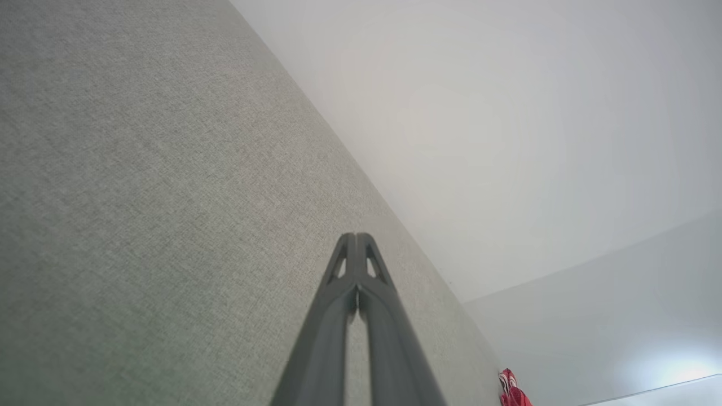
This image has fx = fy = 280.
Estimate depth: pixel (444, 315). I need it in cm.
42.9 centimeters
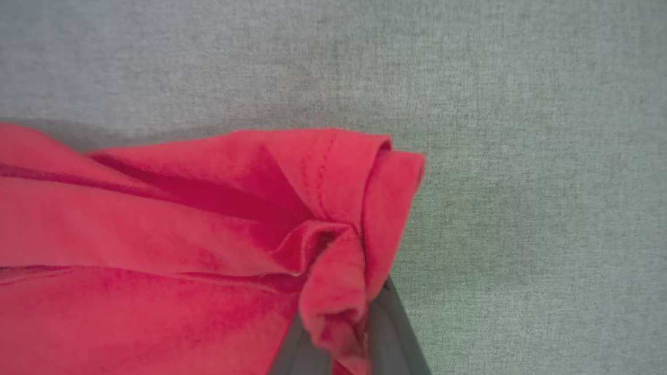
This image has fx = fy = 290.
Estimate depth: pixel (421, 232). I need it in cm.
13.4 centimeters
